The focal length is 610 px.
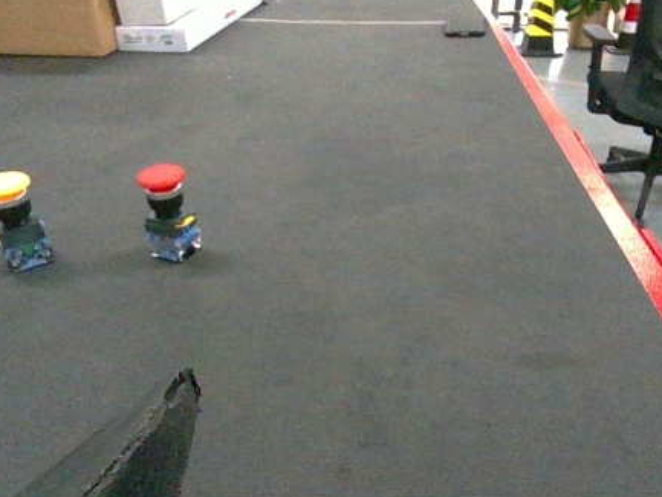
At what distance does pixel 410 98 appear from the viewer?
0.939 meters

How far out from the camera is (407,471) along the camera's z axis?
13.63 inches

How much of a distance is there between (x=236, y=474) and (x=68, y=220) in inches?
14.59

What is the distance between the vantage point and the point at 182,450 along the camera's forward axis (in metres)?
0.095

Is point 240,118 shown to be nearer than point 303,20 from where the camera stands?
Yes

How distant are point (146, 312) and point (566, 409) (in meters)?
0.315

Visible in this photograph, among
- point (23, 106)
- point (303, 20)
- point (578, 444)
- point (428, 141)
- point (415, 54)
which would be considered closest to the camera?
point (578, 444)

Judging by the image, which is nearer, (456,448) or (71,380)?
(456,448)

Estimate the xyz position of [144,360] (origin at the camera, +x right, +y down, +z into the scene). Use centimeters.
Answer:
(-12.9, 7.8, 43.9)

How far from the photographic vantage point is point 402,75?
3.421 feet

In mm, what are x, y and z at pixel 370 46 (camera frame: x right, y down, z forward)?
(81, -405, 1230)

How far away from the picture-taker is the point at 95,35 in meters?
1.156

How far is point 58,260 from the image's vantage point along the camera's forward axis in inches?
21.93

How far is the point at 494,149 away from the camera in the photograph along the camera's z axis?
76.6 centimetres

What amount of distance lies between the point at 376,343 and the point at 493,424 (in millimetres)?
105

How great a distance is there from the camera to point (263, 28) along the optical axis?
4.563 ft

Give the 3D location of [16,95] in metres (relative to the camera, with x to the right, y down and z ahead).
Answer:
(-0.488, -0.238, 0.999)

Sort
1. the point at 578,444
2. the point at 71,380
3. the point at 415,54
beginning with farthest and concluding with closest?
the point at 415,54
the point at 71,380
the point at 578,444

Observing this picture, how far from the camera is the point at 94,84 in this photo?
3.412 feet

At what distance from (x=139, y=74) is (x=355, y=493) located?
3.030 feet

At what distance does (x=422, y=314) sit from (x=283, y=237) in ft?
0.558

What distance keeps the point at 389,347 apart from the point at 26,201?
323 millimetres
